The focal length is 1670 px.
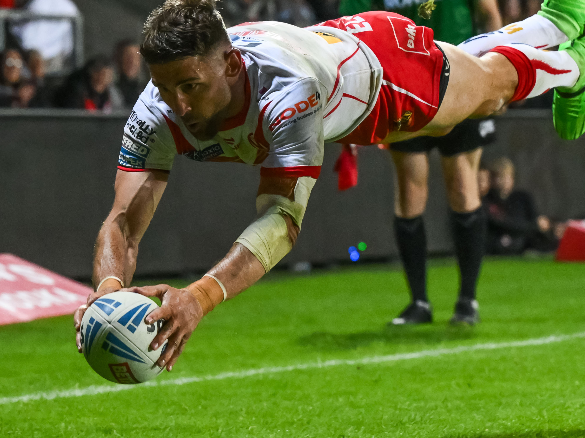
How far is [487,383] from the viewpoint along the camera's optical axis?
759 cm

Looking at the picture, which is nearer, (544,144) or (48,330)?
(48,330)

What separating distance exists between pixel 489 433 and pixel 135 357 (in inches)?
66.7

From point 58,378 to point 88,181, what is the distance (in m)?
5.54

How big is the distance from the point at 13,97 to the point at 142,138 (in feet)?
25.4

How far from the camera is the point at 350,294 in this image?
12.7m

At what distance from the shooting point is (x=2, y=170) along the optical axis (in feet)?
42.3

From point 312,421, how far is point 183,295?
1620 mm

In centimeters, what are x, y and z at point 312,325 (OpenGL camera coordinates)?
(12, -66, -1047)

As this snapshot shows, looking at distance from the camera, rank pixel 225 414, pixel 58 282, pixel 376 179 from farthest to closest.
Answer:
pixel 376 179 > pixel 58 282 > pixel 225 414

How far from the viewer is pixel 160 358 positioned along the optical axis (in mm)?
5120

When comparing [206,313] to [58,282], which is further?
[58,282]

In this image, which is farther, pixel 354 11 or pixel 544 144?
pixel 544 144

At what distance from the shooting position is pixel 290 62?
572 cm

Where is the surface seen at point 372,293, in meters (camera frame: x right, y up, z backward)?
(0.60, -0.56, -12.79)

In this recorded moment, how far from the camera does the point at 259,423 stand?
6.57 meters

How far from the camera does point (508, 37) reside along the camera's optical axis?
295 inches

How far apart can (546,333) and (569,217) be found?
783 centimetres

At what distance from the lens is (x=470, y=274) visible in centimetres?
1020

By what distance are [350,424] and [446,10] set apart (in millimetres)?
3809

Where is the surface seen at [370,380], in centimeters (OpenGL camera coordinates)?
(35, -74, -773)

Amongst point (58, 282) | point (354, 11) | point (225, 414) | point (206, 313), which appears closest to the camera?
point (206, 313)

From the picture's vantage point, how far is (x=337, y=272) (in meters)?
14.9
